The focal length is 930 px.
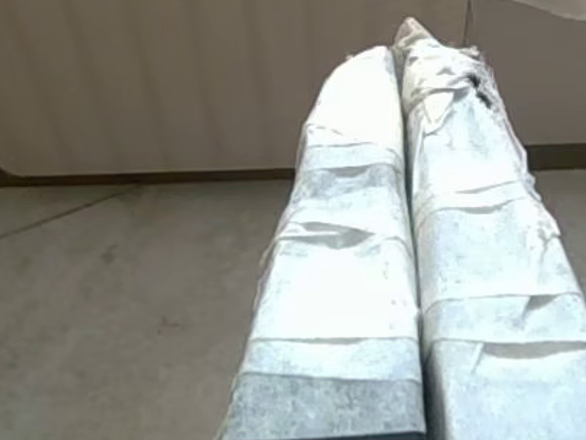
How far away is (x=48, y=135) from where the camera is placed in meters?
0.810

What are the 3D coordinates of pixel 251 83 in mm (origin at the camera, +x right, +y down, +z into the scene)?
(-35, -111, 748)

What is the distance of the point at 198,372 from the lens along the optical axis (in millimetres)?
791

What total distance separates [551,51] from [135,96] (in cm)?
34.1

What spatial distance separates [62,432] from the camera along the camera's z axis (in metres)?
0.771

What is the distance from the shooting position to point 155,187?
35.45 inches

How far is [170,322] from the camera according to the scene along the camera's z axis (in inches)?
32.26

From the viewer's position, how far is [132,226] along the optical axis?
2.877ft

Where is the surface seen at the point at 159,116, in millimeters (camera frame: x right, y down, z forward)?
(-113, -88, 784)

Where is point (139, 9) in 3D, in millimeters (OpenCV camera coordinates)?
(-114, -156, 680)

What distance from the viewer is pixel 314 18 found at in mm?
688

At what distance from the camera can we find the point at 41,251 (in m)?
0.870

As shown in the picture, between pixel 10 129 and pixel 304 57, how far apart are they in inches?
10.58

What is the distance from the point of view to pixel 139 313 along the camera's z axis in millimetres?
827
